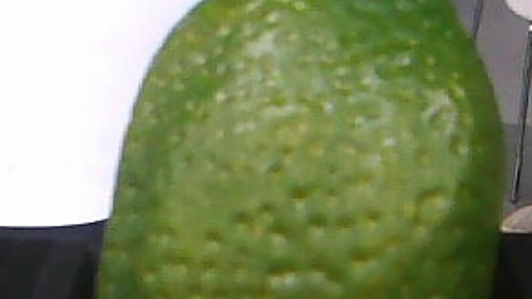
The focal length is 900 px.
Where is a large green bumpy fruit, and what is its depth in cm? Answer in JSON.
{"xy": [297, 261], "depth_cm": 9.5}
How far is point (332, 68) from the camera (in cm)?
10.1
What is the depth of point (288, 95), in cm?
10.0
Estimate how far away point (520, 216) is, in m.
2.205
